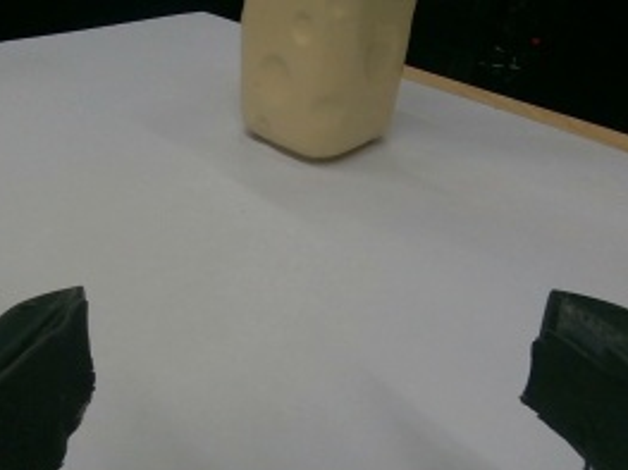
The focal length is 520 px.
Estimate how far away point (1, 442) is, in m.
0.063
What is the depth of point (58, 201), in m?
0.284
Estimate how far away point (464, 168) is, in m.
0.330
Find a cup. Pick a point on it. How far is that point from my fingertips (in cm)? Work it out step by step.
Where the fingertips would meet: pixel (298, 316), depth ≈ 11.2 cm
Cup: pixel (325, 72), depth ≈ 28.9 cm
Forward = object depth − fingertip depth = 28.9 − 11.2 = 17.7 cm
Right of the fingertips ≈ 3.0 cm
Down from the fingertips ≈ -12.6 cm
Total distance = √(forward² + right² + down²) = √(17.7² + 3.0² + (-12.6)²) = 21.9 cm
